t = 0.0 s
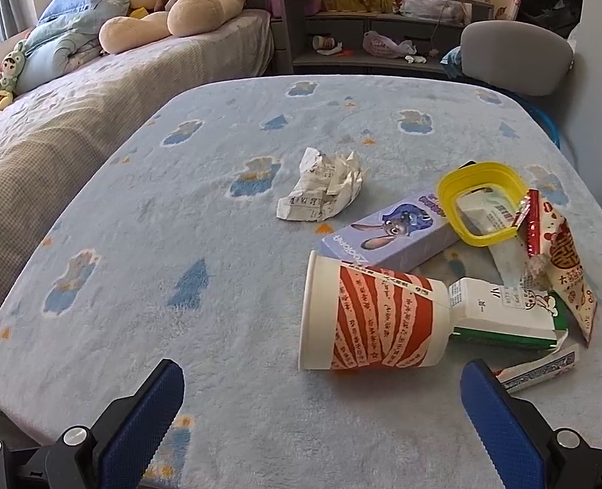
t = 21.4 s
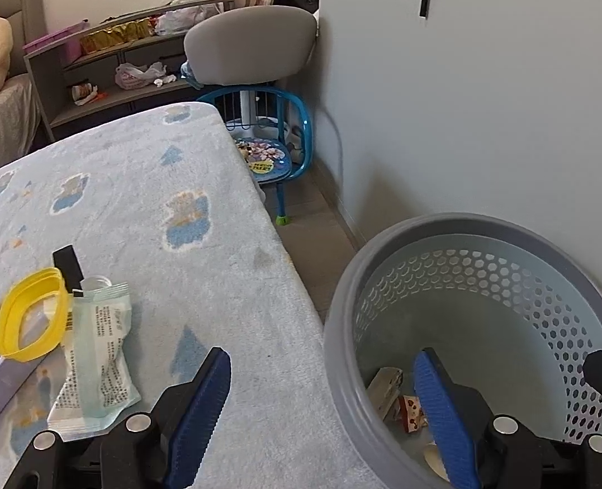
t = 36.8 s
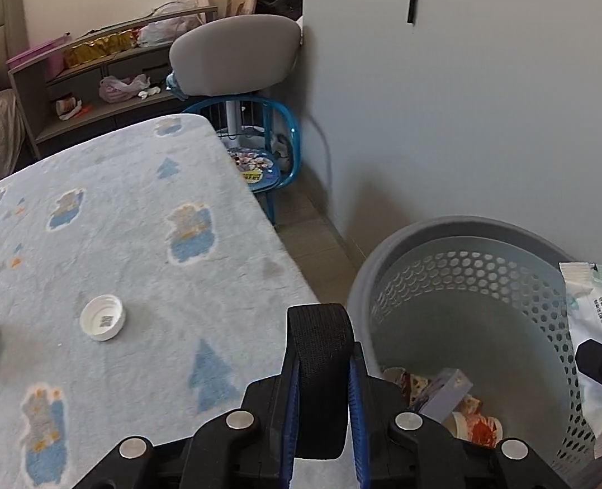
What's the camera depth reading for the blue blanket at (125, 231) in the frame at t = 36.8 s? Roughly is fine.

about 33 cm

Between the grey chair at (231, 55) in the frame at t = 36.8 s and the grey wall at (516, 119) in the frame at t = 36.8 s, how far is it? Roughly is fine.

about 71 cm

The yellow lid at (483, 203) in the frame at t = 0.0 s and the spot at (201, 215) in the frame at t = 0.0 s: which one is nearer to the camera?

the yellow lid at (483, 203) in the frame at t = 0.0 s

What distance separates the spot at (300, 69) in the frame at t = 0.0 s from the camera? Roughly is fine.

about 129 cm

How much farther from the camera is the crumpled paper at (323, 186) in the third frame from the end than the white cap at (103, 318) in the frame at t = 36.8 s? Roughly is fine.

6 cm

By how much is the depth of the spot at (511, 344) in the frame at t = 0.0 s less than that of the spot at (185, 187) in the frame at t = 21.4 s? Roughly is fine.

18 cm

